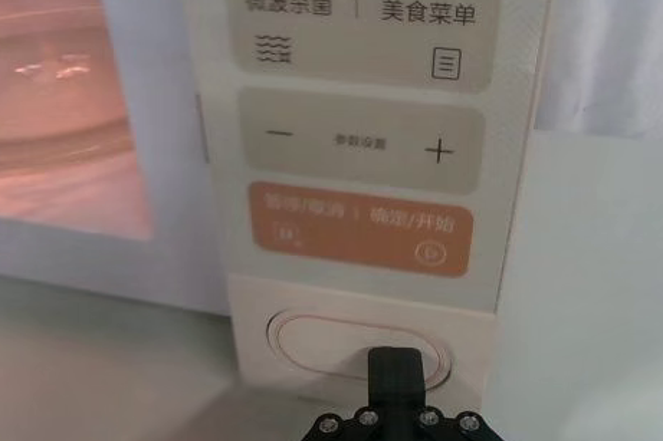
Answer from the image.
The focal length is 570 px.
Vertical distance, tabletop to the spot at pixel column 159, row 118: 11 centimetres
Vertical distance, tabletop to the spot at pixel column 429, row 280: 8 centimetres
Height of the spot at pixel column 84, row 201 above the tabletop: 5 centimetres
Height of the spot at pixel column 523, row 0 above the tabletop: 15 centimetres
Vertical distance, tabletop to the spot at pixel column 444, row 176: 11 centimetres
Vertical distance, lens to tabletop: 18 centimetres
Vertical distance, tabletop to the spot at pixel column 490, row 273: 8 centimetres
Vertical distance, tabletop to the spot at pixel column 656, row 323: 0 centimetres
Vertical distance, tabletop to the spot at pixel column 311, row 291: 6 centimetres
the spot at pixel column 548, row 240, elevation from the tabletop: 0 centimetres
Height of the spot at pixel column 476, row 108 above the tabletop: 13 centimetres
